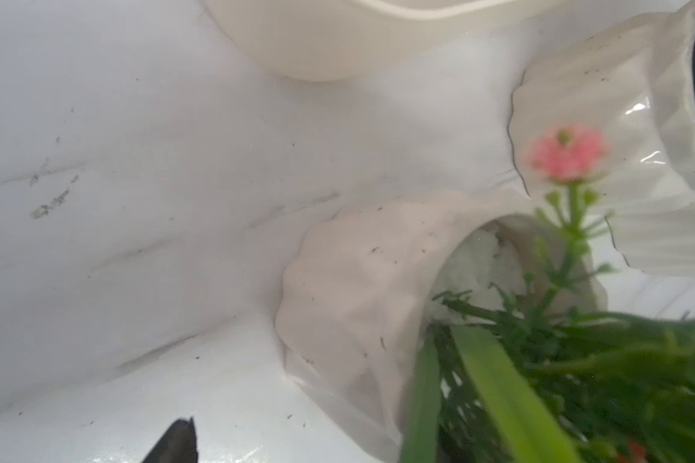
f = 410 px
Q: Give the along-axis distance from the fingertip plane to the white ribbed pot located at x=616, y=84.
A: That'd be 4.8 inches.
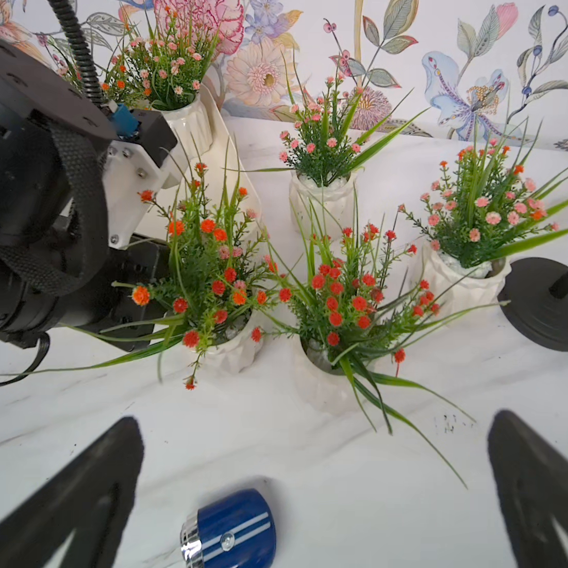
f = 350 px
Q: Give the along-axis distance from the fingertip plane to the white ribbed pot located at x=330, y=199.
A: That'd be 13.3 inches.
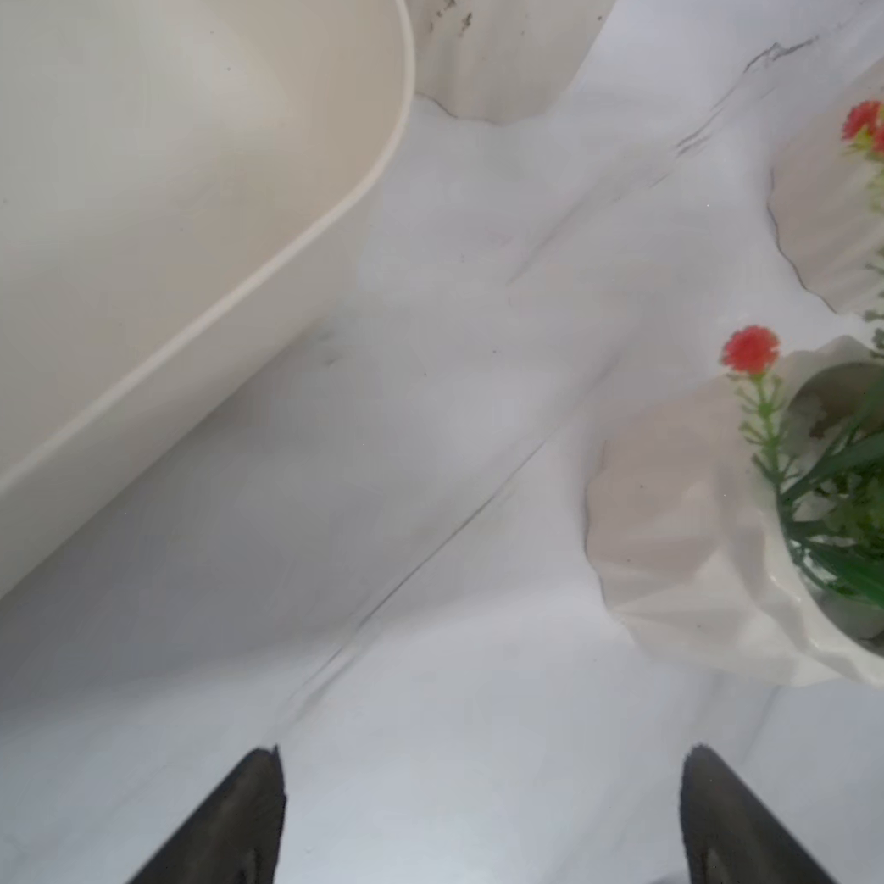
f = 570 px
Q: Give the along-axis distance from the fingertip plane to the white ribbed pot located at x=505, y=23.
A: That'd be 6.2 inches.
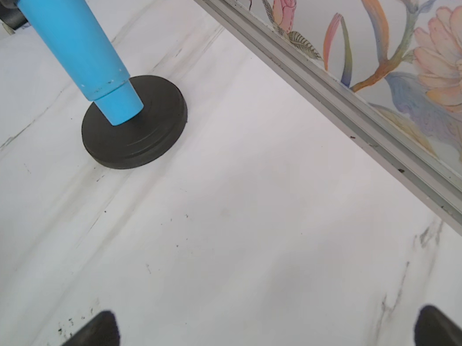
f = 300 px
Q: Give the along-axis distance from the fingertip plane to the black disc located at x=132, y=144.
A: That'd be 8.1 inches.
